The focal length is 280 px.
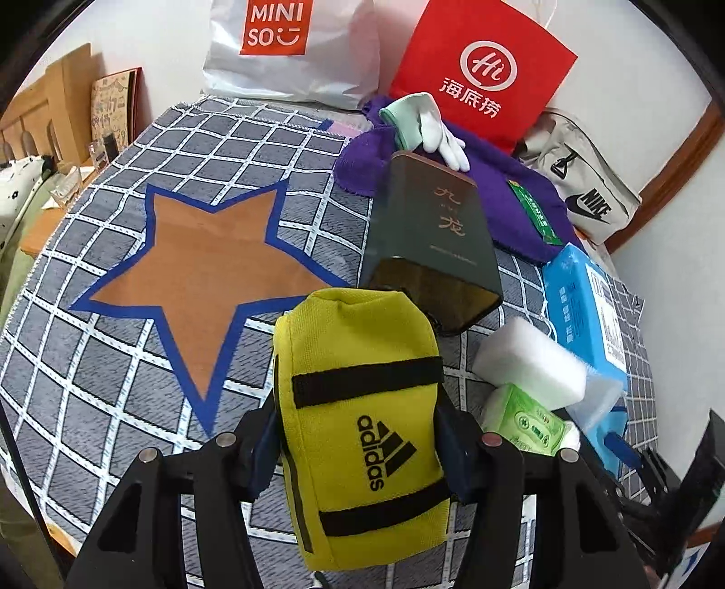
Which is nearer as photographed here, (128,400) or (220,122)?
(128,400)

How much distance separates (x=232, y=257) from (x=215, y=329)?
0.052 meters

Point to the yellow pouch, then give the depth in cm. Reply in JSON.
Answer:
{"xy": [363, 426], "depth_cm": 8.7}

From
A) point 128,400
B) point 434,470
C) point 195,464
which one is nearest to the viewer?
point 195,464

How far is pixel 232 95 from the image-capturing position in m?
0.263

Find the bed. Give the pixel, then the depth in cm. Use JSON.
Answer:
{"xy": [136, 362], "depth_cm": 12.4}

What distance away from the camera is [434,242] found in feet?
0.479

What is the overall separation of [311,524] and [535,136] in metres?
0.577

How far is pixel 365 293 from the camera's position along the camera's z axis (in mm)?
103

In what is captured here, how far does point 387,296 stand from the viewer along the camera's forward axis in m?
0.102

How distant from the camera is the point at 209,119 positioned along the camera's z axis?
0.755 feet

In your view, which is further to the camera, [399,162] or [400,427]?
[399,162]

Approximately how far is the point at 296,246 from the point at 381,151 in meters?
0.129

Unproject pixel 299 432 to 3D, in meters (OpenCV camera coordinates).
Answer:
(-0.019, 0.039, 0.085)

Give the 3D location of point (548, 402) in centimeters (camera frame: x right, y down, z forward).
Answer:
(14.0, 6.4, 16.3)

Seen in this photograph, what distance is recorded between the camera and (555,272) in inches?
10.06

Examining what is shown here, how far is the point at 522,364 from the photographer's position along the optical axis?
0.152 m

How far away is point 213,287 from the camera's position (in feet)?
0.522

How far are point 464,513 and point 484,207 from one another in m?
0.316
